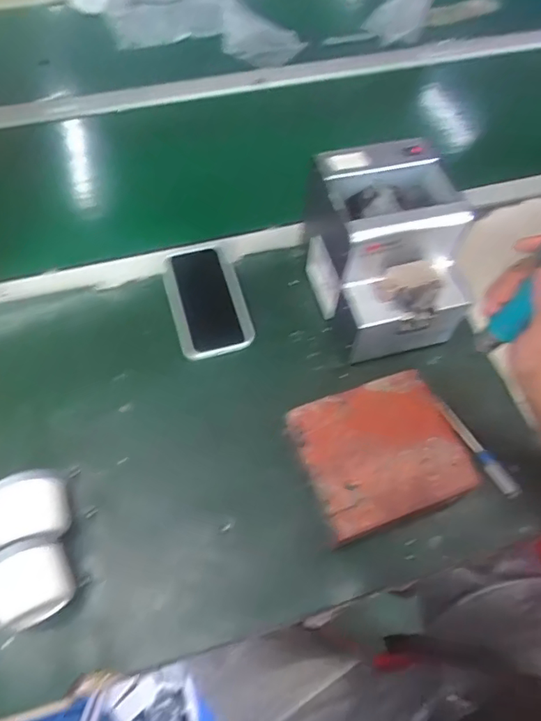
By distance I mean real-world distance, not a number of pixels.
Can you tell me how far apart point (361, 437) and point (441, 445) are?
79mm

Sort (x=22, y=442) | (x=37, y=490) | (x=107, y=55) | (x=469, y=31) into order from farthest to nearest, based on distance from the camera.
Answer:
(x=469, y=31)
(x=107, y=55)
(x=22, y=442)
(x=37, y=490)

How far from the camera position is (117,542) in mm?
470

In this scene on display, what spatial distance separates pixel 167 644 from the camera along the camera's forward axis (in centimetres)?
43.9

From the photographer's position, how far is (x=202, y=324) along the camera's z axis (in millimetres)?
583

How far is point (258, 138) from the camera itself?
0.941 m

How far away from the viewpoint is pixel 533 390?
1.497 ft

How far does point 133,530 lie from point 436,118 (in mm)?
1029

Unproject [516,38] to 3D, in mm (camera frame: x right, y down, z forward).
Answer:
(474, -619, 990)

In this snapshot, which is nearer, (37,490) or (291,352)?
(37,490)

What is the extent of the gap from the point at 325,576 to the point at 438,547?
4.38 inches

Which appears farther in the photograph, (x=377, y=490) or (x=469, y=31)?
(x=469, y=31)

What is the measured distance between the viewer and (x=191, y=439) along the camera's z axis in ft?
1.749

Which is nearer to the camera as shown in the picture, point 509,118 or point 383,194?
point 383,194

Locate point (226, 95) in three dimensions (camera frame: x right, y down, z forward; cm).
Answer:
(-7.0, -42.3, 82.4)

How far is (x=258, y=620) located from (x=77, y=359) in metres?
0.318

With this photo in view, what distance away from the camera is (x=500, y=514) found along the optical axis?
0.507m

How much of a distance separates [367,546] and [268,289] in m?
0.311

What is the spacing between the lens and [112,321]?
0.565 metres

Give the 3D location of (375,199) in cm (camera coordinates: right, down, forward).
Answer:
(11.0, -17.0, 54.1)

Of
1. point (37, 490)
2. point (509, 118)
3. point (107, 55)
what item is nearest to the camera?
point (37, 490)

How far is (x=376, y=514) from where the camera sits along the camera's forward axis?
45.8cm

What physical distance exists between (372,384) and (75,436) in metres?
0.308
